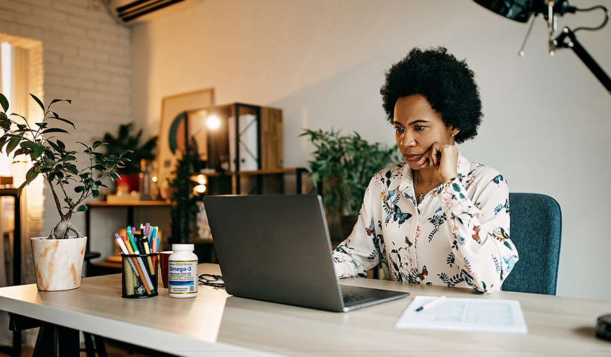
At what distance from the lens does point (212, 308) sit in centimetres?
107

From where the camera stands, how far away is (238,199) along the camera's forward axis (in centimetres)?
109

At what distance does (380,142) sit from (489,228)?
58.7 inches

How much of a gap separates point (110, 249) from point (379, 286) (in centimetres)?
349

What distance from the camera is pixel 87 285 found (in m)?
1.42

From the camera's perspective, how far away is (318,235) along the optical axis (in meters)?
0.97

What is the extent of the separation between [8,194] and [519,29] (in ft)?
10.0

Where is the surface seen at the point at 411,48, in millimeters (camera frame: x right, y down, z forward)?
(587, -723, 2717)

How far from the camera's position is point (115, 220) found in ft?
14.1

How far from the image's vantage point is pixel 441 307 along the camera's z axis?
100 centimetres

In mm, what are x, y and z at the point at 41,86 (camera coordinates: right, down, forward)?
(-2064, -718, 3814)

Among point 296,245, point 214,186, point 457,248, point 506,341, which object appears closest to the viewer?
point 506,341

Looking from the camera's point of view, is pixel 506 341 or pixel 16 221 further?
pixel 16 221

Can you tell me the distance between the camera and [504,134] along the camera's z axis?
7.91ft

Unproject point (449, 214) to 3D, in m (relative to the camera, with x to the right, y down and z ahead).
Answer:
(0.39, 0.10, 1.32)

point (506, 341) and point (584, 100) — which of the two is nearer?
point (506, 341)

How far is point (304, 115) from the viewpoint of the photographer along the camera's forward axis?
127 inches

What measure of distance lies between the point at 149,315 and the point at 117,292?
1.12 ft

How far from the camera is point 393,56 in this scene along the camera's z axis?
9.17 ft

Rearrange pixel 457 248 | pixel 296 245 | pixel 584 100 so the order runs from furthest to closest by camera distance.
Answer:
pixel 584 100 → pixel 457 248 → pixel 296 245

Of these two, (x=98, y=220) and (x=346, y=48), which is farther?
(x=98, y=220)

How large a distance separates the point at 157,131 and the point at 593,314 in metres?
3.80

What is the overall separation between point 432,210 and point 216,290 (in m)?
0.73
